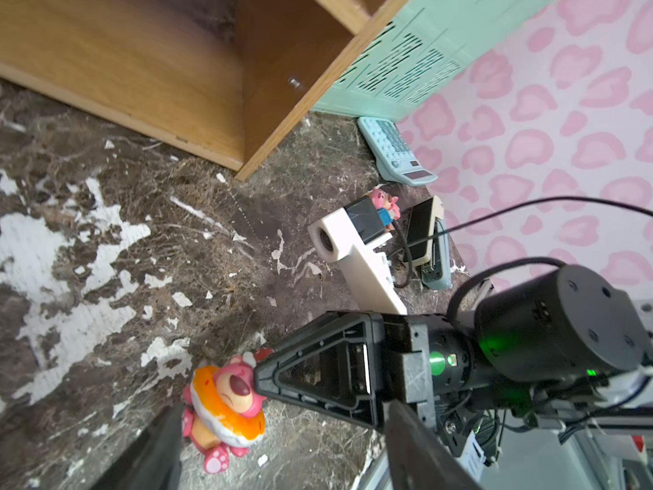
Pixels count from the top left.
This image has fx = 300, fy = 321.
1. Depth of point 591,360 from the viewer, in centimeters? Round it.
Point 591,360 sits about 18 centimeters away.
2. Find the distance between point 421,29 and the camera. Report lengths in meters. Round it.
About 0.39 meters from the camera.
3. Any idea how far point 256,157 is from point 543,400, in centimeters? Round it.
Looks like 30 centimeters.
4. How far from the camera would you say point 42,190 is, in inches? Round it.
Close to 7 inches.
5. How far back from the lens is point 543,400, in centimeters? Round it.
Depth: 25 centimeters.
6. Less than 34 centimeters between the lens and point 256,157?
yes
